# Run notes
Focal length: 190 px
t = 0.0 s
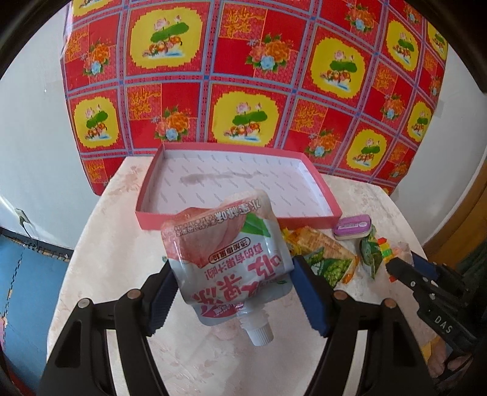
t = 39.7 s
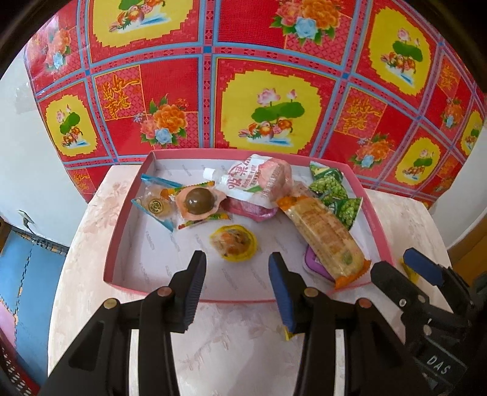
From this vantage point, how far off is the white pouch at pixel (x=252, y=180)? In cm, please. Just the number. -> 20.0
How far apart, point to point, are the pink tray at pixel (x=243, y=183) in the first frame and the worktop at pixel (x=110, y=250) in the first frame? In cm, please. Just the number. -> 22.7
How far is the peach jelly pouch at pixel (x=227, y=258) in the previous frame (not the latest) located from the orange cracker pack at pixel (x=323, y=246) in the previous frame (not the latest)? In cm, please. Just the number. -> 15.6
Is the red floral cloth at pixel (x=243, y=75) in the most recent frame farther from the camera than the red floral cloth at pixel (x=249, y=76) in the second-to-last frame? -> No
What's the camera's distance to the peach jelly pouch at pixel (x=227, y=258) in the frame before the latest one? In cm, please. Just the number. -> 9.4
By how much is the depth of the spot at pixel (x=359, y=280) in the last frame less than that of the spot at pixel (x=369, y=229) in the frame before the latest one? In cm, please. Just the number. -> 4.4
